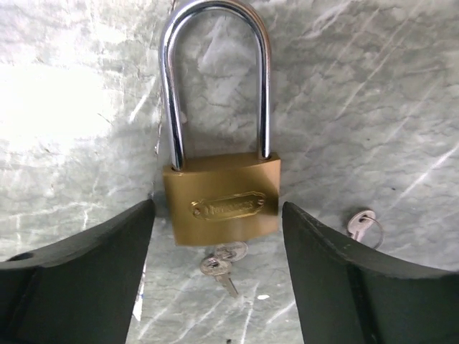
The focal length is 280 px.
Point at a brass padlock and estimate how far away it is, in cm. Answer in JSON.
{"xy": [222, 197], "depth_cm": 13.6}
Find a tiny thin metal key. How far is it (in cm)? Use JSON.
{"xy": [214, 266], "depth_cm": 18.0}
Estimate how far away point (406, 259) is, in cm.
20.1
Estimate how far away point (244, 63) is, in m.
0.12
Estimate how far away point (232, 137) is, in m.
0.14
